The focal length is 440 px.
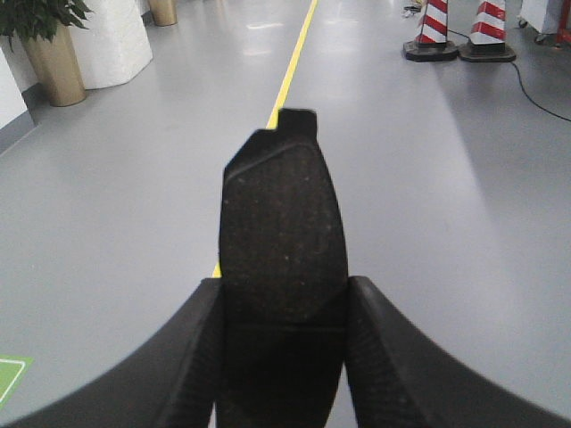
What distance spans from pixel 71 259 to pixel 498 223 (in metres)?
1.66

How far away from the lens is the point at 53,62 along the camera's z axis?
281.7 cm

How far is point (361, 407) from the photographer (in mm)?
103

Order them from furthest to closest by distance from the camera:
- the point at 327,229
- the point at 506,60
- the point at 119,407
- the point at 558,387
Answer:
the point at 506,60 > the point at 558,387 > the point at 327,229 > the point at 119,407

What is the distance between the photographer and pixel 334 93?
2.89 metres

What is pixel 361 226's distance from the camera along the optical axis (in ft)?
5.78

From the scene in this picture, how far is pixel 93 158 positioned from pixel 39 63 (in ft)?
3.05

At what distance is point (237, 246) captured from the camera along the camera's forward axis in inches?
4.81

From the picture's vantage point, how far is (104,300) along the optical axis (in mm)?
1516

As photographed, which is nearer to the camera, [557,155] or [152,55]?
[557,155]

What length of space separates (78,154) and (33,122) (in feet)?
1.92

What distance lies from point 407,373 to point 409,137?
237.6 cm

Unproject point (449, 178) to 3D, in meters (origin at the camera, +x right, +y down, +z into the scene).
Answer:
(0.746, -0.099, 2.002)

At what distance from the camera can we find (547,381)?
1.19 metres

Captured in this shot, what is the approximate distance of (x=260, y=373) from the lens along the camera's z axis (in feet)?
0.40

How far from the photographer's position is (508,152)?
7.062 feet

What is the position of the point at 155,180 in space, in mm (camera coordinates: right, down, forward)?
(-621, -97, 2130)

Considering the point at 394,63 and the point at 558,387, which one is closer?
the point at 558,387

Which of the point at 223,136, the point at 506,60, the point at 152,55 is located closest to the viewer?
the point at 223,136

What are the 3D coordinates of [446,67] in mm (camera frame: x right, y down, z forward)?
(1146, -945, 3131)

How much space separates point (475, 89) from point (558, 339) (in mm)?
1899

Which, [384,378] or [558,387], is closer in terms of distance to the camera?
[384,378]

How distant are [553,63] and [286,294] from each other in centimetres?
359.2
